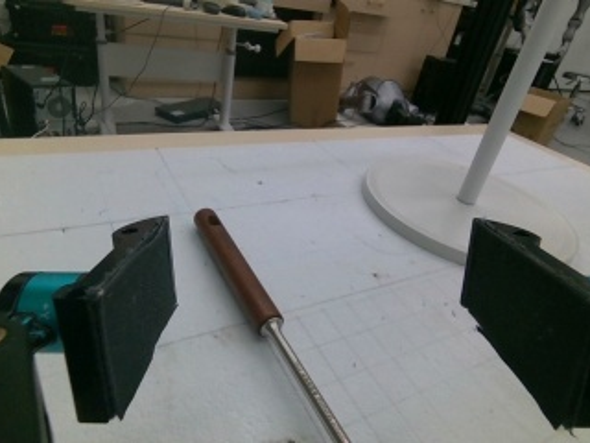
measured depth of the brown wooden handle seen at (235, 270): 26 centimetres
deeper of pixel (238, 325) and pixel (15, 59): Pixel (15, 59)
pixel (436, 74) camera range: 327 centimetres
camera depth of pixel (115, 342): 7 centimetres
farther from viewpoint pixel (13, 240) vs pixel (585, 408): Pixel (13, 240)
pixel (495, 185) camera range: 47 centimetres
measured distance the brown wooden handle seen at (235, 270) to pixel (585, 408): 21 centimetres
